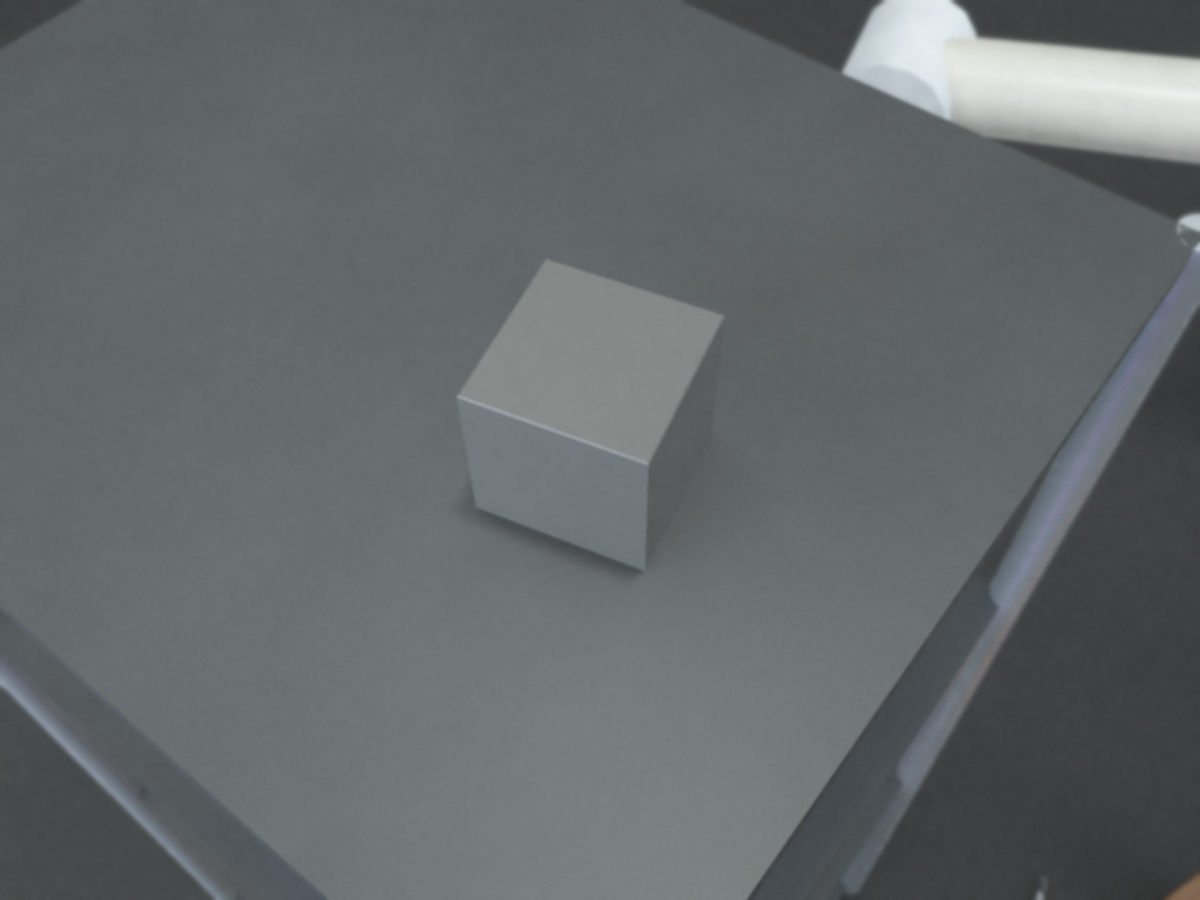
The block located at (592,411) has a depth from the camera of 0.212 m.
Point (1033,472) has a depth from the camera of 0.248 m.
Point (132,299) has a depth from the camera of 0.279 m.
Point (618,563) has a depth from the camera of 0.237 m.
